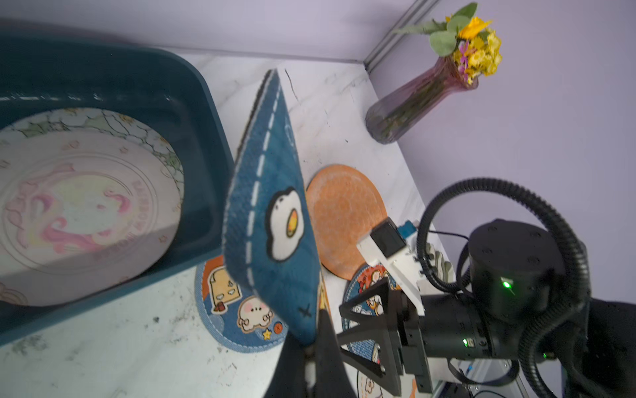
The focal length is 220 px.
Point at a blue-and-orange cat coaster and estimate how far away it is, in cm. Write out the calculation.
Location: (239, 319)
Endpoints: (196, 273), (267, 349)
Size in pixels = √((267 − 196)² + (349 − 273)²) = 104 px
Actual size ≈ 13.7 cm
Depth = focal length × actual size / size in pixels = 220 × 13.7 / 104 = 29.0 cm
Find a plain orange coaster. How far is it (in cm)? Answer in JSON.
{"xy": [345, 203], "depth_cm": 44.7}
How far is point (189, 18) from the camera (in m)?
0.340
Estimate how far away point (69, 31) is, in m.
0.288
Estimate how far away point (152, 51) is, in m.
0.261
